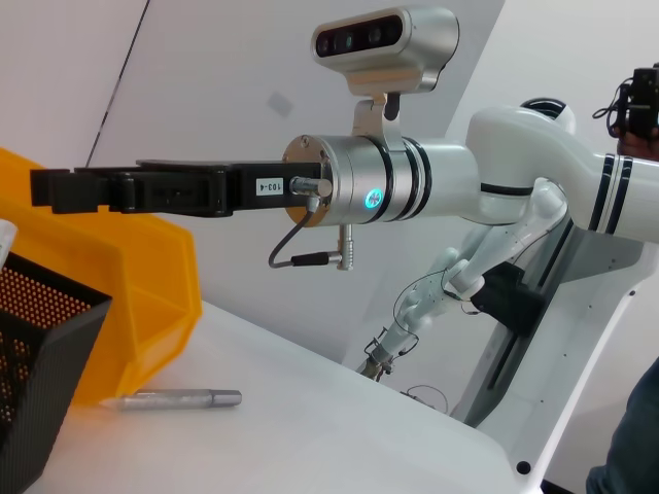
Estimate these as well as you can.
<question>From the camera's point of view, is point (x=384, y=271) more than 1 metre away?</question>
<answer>No.</answer>
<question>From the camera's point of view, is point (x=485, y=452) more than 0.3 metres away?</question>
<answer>Yes.</answer>
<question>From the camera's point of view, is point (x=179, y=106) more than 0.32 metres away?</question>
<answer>Yes.</answer>
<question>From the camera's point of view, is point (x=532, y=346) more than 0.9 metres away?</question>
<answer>Yes.</answer>
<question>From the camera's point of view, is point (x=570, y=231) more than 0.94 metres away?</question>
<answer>Yes.</answer>
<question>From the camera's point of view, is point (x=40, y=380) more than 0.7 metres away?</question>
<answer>No.</answer>
